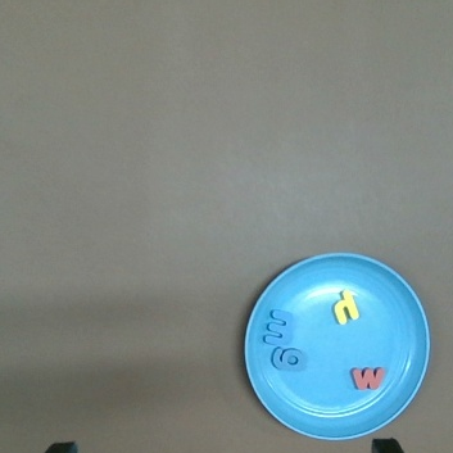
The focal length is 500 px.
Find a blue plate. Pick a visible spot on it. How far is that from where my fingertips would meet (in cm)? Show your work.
Where the fingertips would meet: at (226, 447), depth ≈ 16.4 cm
Blue plate: at (338, 341), depth ≈ 54.3 cm
Forward = object depth − fingertip depth = 54.3 − 16.4 = 37.9 cm
Right of the fingertips ≈ 9.7 cm
Down from the fingertips ≈ 2.3 cm
Total distance = √(forward² + right² + down²) = √(37.9² + 9.7² + 2.3²) = 39.2 cm
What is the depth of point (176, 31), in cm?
51.2
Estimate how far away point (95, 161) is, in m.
0.510
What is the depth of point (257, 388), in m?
0.514
